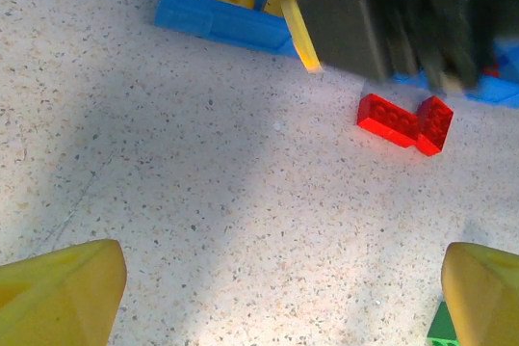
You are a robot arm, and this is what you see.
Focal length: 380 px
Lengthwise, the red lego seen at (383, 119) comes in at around 6.7 centimetres.
